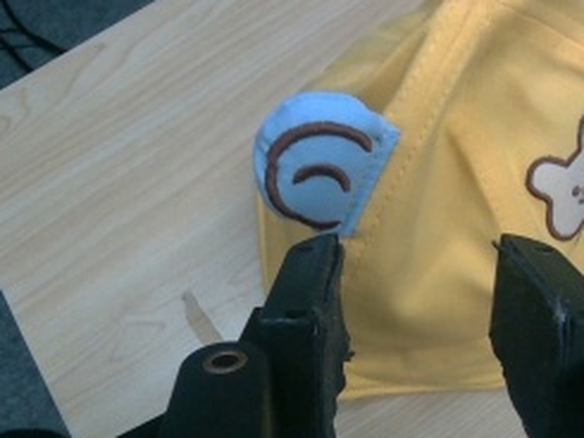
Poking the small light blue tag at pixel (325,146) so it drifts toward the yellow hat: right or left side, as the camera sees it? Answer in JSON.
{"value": "left"}
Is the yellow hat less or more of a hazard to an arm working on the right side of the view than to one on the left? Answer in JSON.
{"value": "more"}
